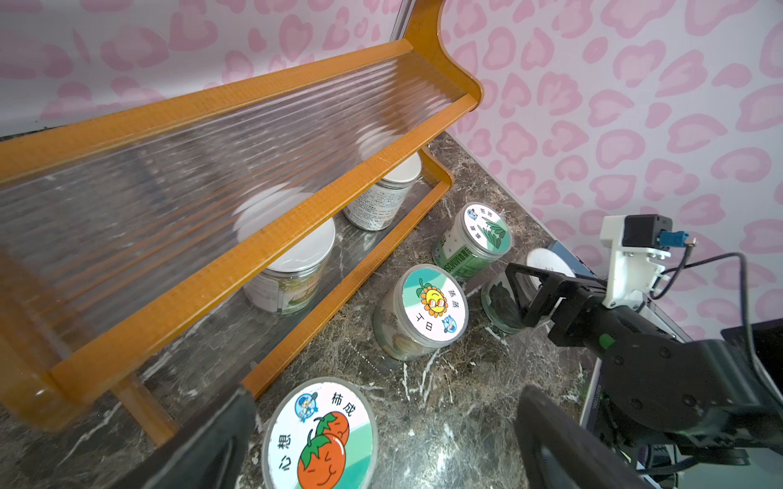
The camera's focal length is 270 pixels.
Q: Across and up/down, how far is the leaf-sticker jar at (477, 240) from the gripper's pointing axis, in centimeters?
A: Right by 12.5 centimeters, then down by 7.1 centimeters
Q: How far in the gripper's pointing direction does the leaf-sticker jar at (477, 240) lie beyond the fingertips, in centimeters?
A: 26.1 centimeters
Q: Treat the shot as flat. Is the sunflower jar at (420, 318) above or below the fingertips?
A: Above
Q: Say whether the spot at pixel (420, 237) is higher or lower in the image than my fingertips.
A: Higher
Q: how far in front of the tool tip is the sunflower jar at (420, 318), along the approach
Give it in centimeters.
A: 15.1 centimeters
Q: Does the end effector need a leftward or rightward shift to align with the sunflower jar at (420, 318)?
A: Right
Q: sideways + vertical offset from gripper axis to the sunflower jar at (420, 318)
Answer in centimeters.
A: Right by 3.8 centimeters, then down by 9.9 centimeters
